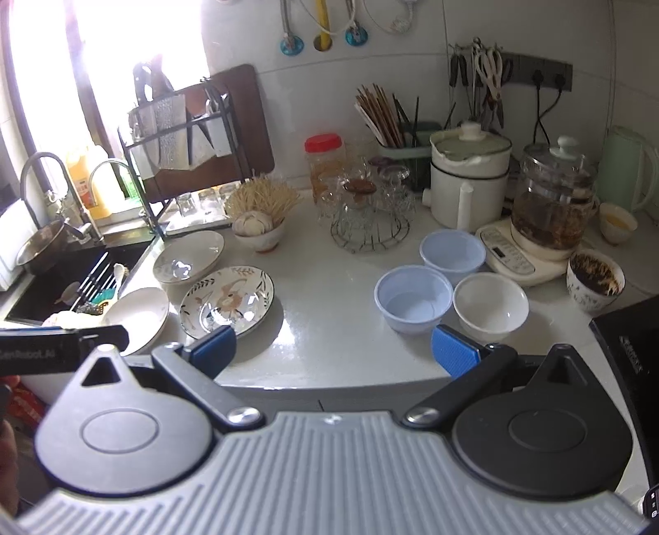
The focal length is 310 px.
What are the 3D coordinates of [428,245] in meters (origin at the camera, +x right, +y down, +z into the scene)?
(0.173, -0.018, 0.536)

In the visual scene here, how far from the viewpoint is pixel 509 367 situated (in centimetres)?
7.4

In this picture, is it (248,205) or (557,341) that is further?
(248,205)

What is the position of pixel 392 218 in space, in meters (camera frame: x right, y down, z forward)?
(0.131, -0.083, 0.672)

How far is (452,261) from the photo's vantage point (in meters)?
0.544

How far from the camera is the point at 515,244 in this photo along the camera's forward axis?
500mm

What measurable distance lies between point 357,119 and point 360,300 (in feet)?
1.572

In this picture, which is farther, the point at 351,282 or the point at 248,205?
the point at 248,205

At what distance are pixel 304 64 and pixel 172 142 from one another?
1.214ft

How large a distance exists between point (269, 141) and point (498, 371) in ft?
2.493

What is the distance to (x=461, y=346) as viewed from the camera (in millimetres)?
101

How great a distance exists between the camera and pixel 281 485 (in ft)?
0.123

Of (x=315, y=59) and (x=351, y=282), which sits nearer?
(x=351, y=282)

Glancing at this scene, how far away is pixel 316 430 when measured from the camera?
0.052 m

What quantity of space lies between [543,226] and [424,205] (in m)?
0.323

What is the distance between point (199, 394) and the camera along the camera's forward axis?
62 mm

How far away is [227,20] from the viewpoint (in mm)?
559

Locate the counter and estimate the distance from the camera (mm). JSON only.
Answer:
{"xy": [330, 330], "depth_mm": 466}
